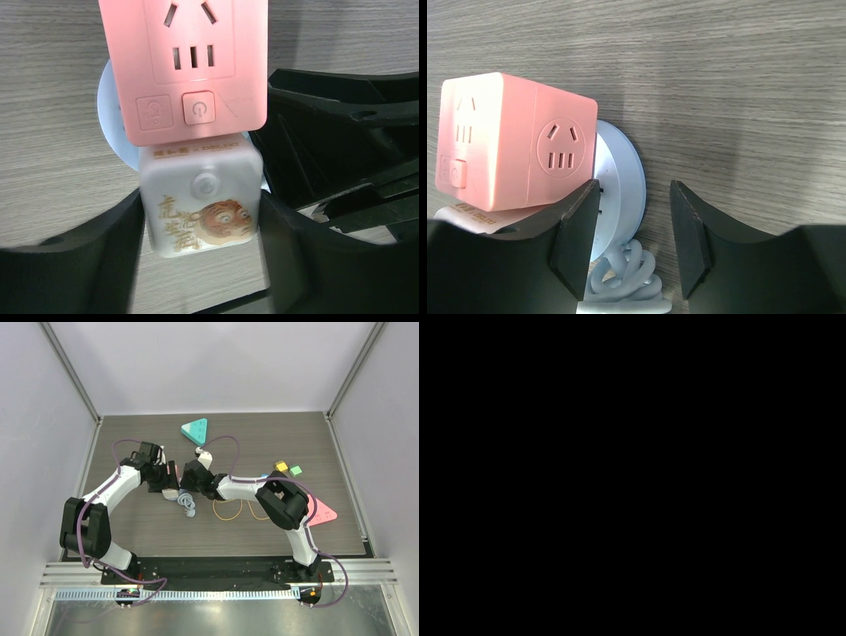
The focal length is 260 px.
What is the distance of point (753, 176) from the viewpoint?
0.467 feet

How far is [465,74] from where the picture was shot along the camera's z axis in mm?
262

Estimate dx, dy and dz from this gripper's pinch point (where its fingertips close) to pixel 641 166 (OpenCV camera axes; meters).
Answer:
(0.005, -0.012, 0.020)

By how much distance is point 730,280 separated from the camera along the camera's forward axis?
5.8cm

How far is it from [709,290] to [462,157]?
11.4cm

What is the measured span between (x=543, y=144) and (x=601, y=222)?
5.8 cm

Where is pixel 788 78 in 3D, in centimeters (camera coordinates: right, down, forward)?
(7.7, -4.0, 13.0)

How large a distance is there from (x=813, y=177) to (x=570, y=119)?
0.13 m

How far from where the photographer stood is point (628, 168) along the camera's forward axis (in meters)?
0.15

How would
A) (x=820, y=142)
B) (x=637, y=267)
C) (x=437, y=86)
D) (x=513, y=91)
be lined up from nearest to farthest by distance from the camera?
(x=513, y=91), (x=820, y=142), (x=637, y=267), (x=437, y=86)

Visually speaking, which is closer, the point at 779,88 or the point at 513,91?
the point at 513,91

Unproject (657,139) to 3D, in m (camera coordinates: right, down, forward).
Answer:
(0.013, -0.011, 0.168)

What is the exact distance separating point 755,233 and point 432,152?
36.7 centimetres

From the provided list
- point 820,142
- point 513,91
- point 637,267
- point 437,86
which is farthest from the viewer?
point 437,86

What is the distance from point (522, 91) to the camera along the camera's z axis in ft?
0.35

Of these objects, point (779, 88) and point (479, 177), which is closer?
point (479, 177)

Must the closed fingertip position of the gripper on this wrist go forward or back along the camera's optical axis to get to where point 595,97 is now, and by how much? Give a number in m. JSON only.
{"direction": "forward", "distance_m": 0.038}

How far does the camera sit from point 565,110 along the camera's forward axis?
123 mm

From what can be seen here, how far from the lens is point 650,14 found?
162 mm

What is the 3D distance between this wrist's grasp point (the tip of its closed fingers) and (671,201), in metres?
0.02

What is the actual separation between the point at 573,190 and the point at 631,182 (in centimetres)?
3.6

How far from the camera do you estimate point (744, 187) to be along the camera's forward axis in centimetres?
14.5

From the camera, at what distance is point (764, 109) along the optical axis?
137 millimetres

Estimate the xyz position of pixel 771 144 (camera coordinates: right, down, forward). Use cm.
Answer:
(7.2, -0.6, 13.7)

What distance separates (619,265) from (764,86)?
0.13m

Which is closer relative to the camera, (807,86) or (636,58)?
(807,86)

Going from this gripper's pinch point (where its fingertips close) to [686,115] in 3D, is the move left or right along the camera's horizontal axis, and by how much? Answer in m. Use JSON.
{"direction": "right", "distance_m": 0.032}
